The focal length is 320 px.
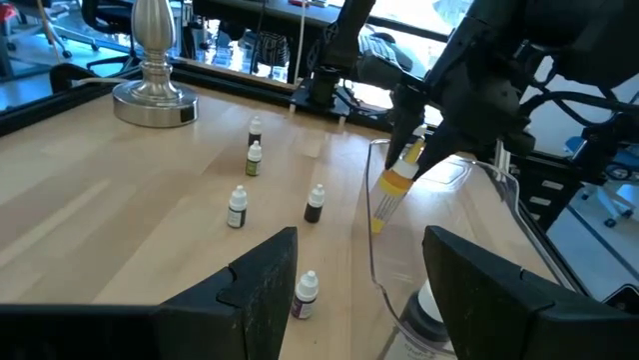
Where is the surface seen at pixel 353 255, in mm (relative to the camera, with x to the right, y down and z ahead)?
(35, 79, 356)

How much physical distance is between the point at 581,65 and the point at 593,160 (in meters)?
0.642

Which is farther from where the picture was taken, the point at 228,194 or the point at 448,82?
the point at 228,194

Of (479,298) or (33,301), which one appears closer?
(479,298)

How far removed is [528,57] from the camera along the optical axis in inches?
10.29

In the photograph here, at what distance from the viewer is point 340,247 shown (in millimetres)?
362

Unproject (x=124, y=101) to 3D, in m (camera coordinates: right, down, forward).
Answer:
(-0.299, -0.124, 0.484)

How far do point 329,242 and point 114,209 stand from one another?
9.12 inches

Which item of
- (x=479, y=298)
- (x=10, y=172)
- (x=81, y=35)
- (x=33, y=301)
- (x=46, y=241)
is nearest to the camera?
(x=479, y=298)

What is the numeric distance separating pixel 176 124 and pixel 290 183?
0.722 ft

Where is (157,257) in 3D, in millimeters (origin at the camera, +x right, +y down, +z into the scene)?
(-152, 68, 295)

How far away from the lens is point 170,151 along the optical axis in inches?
17.79

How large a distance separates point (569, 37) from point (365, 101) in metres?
0.576

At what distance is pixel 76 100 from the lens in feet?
1.663

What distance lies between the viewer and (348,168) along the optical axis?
0.525 m

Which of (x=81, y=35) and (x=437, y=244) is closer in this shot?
(x=437, y=244)

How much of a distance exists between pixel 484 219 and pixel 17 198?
574 mm

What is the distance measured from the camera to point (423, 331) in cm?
20.6

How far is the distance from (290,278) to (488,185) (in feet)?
1.953

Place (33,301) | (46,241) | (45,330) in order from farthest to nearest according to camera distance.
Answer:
1. (46,241)
2. (33,301)
3. (45,330)

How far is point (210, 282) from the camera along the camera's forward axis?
0.068 meters

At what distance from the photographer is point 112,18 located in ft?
8.706

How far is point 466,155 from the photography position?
2.299ft
